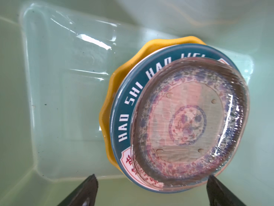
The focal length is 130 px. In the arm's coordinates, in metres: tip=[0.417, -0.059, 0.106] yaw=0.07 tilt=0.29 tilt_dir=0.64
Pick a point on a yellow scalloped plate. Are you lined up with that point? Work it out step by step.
Yellow scalloped plate: pixel (107, 109)
Spot straight below the gripper: (138, 140)
Gap right in the picture ≈ -0.032 m
Gap up in the picture ≈ 0.035 m
Picture right, in the arm's axes = (cos(yaw), sin(yaw)) = (cos(0.07), sin(0.07)) = (0.998, 0.070)
Picture up, in the arm's axes = (-sin(yaw), cos(yaw)) = (-0.070, 0.998)
Move = gap right * picture right + gap up * picture up = -0.032 * (0.998, 0.070) + 0.035 * (-0.070, 0.998) = (-0.034, 0.033) m
Goal = tip + move = (0.417, -0.059) + (-0.034, 0.033) = (0.383, -0.026) m
Distance to move = sqrt((-0.034)^2 + 0.033^2) = 0.047 m
Lined up (within 0.02 m)? 0.047 >= 0.02, so no
